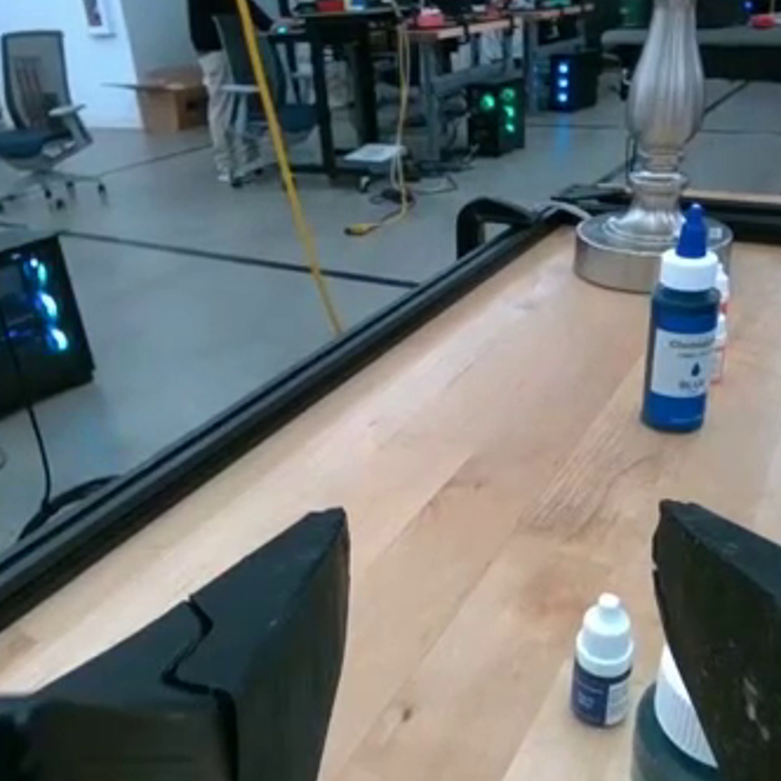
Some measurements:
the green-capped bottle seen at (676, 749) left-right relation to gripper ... right
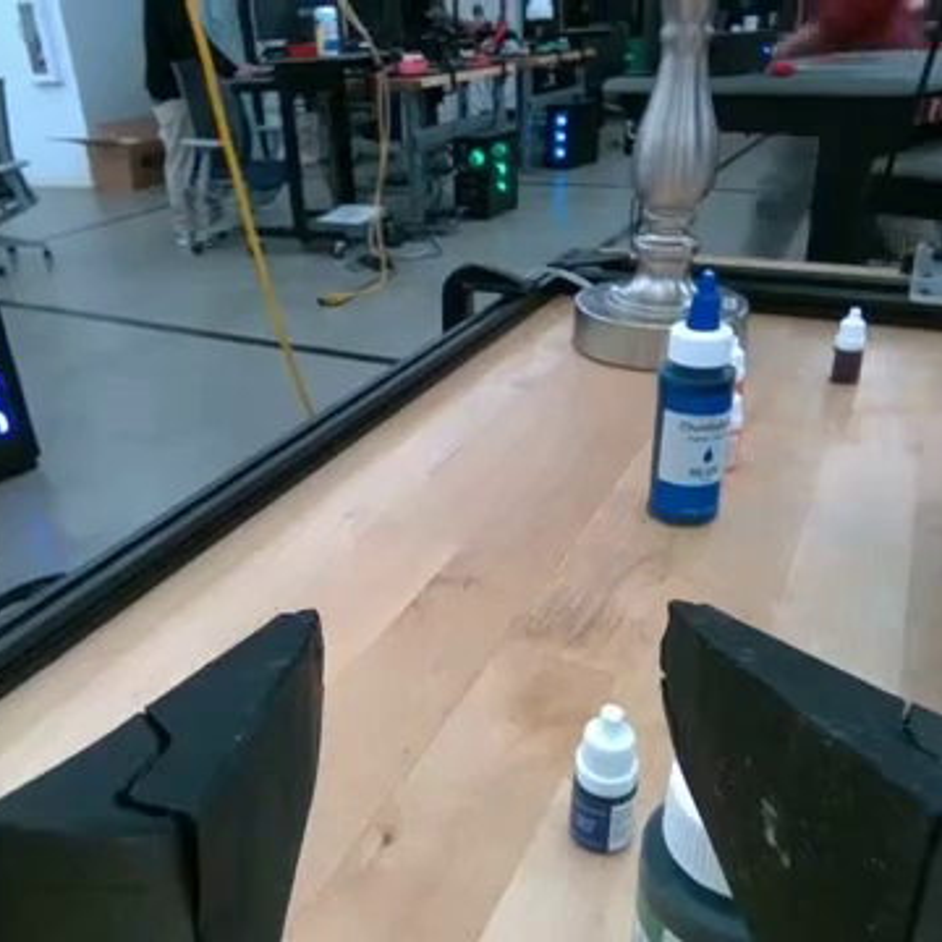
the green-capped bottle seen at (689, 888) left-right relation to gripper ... right
